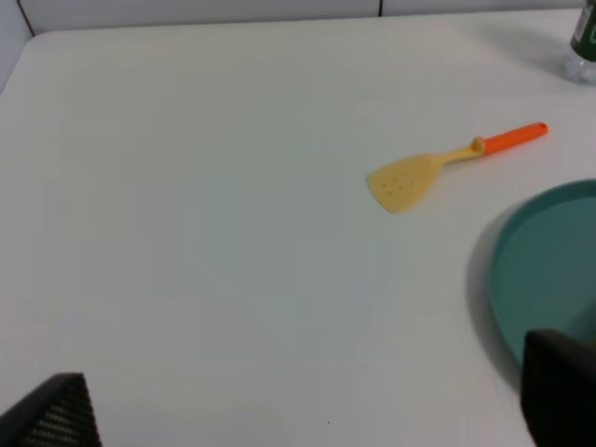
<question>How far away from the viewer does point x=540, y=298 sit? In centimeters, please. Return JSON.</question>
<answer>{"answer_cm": 41.5}</answer>
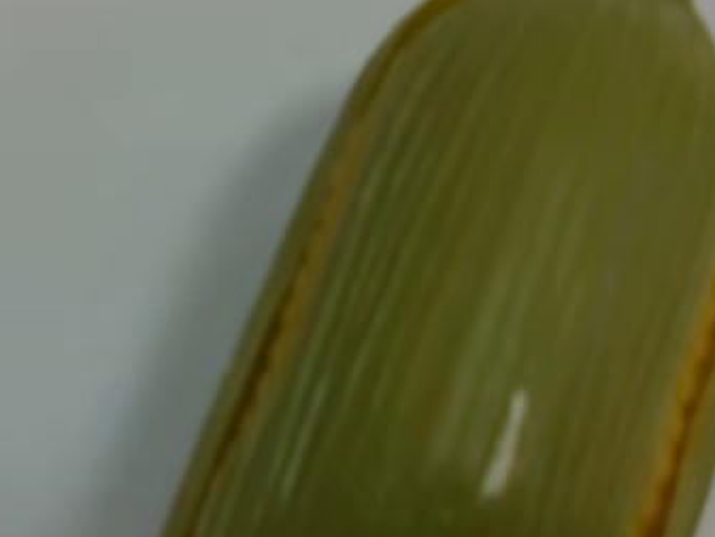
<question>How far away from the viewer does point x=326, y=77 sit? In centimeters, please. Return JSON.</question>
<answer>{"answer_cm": 18.3}</answer>
